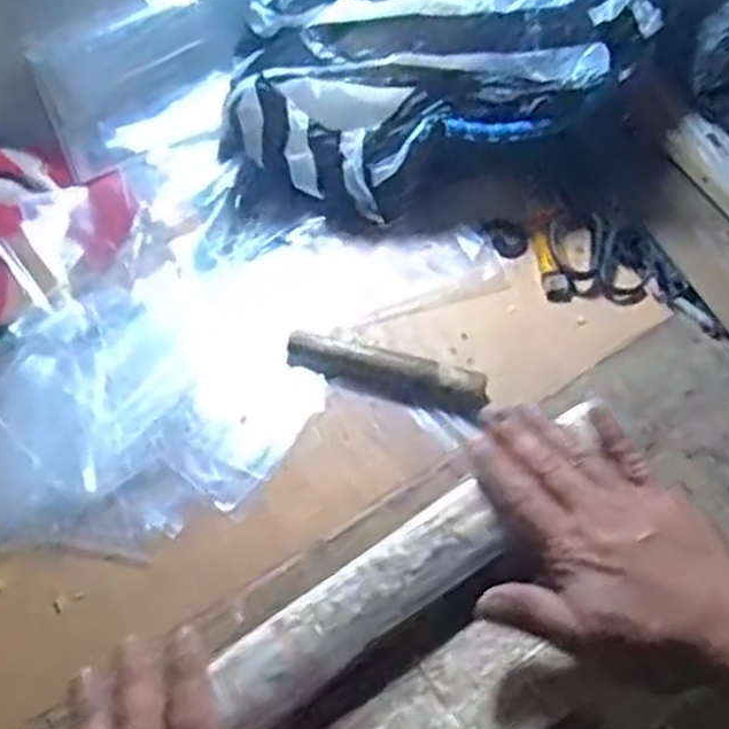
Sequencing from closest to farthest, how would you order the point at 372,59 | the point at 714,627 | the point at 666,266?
the point at 714,627 → the point at 372,59 → the point at 666,266

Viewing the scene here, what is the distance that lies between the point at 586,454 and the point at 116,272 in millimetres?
385

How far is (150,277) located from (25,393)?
128 mm

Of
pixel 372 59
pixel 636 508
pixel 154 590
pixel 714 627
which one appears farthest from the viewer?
pixel 372 59

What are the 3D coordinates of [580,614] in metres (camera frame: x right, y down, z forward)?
(0.106, 0.123, 0.444)

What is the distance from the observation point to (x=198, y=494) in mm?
598

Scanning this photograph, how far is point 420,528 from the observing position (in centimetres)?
48.8

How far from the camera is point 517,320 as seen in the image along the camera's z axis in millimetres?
676

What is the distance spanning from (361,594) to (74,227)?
0.388 metres

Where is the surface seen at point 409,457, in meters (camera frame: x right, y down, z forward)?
(0.031, 0.065, 0.625)

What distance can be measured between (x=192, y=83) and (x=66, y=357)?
0.258 metres

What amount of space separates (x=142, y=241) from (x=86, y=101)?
0.116m

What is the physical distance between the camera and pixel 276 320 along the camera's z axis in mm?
668

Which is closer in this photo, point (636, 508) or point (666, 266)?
point (636, 508)

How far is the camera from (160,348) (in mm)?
648

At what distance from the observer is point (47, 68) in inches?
25.56

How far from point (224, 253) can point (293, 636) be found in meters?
0.342

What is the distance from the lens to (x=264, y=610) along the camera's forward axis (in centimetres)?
52.4

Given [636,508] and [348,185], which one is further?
[348,185]

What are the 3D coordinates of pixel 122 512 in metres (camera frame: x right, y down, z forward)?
(-0.158, 0.097, 0.586)

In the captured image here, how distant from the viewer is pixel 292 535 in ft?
1.976

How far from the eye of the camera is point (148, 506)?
591 mm

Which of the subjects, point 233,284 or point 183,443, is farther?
point 233,284
